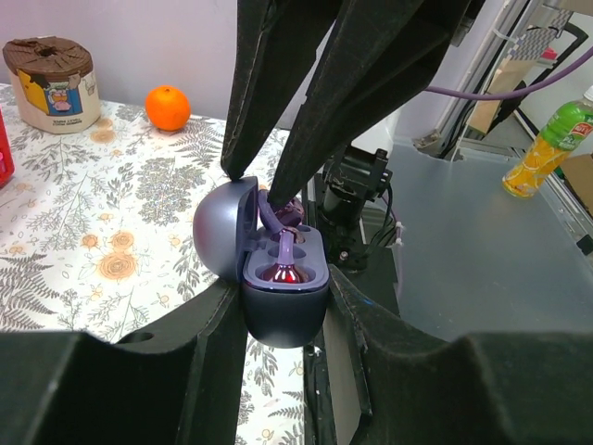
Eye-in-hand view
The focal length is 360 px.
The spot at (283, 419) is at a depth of 363 mm.
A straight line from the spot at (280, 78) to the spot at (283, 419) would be 341 mm long.
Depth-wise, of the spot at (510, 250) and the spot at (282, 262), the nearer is the spot at (282, 262).
